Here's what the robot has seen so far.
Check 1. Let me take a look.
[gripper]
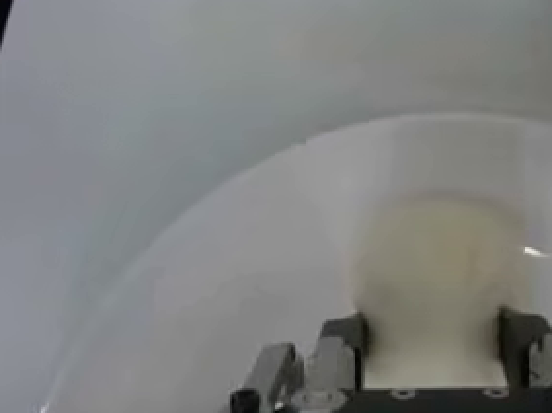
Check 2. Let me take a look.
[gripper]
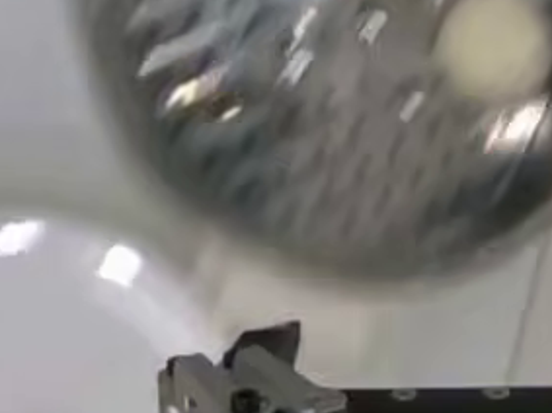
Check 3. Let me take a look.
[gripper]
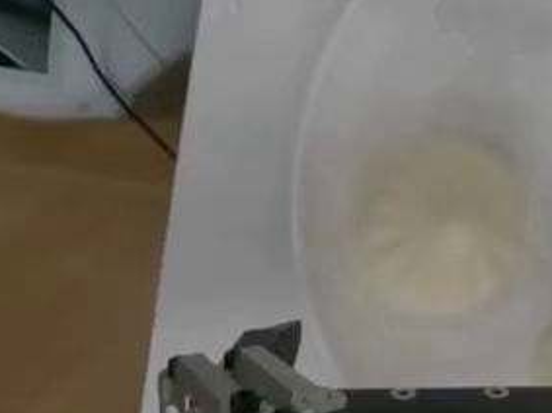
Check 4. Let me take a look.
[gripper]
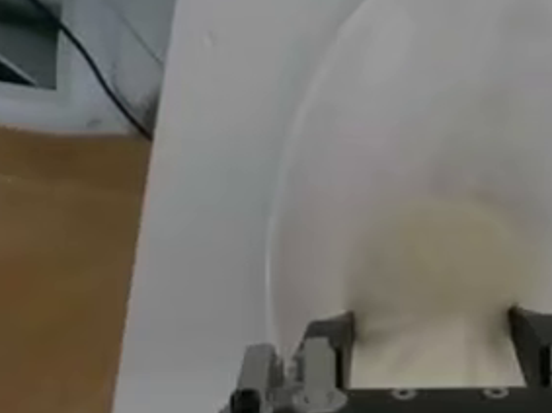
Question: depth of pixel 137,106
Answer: about 85 centimetres

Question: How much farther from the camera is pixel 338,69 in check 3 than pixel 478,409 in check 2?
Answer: 13 centimetres

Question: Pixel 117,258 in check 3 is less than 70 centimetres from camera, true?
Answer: no

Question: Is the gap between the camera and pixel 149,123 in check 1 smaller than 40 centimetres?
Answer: yes

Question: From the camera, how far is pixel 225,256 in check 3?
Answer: about 31 centimetres

